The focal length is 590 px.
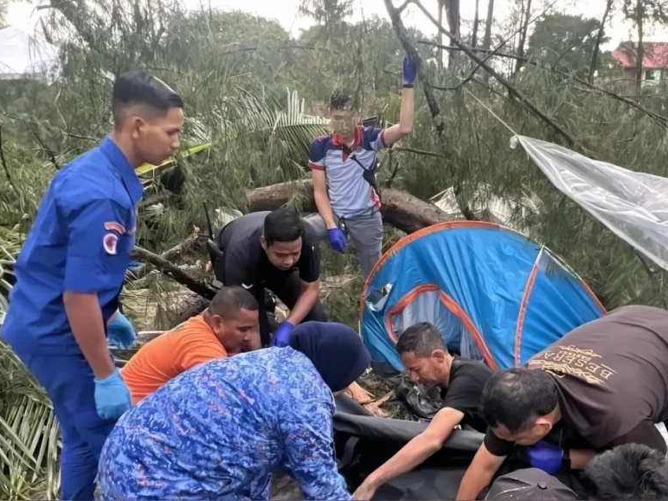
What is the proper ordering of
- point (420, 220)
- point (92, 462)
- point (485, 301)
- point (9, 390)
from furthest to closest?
point (420, 220)
point (485, 301)
point (9, 390)
point (92, 462)

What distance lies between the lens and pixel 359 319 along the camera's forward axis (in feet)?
10.3

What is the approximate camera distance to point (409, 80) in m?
2.49

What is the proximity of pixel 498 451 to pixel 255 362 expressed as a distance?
75cm

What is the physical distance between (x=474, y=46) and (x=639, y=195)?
0.90m

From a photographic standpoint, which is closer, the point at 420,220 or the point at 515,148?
the point at 515,148

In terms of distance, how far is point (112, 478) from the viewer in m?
1.15

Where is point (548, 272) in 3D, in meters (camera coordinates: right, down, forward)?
(0.98, 0.10, 2.71)

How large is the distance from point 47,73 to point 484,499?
2.22m

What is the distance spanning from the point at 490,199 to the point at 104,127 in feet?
5.93

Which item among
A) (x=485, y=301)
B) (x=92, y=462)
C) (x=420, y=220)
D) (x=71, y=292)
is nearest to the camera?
(x=71, y=292)

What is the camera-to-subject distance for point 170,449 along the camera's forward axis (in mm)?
1126

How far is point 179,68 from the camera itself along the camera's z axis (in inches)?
93.4

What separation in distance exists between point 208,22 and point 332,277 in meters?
1.73

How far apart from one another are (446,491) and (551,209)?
1.29 m

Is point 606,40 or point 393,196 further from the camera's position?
point 393,196

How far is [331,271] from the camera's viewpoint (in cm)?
361

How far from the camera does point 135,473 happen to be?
113cm

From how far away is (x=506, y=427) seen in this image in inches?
56.9

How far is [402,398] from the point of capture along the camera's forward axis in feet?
8.53

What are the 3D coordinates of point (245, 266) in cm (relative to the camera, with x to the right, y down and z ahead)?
(-35, 6, 232)

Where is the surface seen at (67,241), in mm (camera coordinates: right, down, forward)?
(-619, -20, 1381)

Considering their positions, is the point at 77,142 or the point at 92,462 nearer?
the point at 92,462
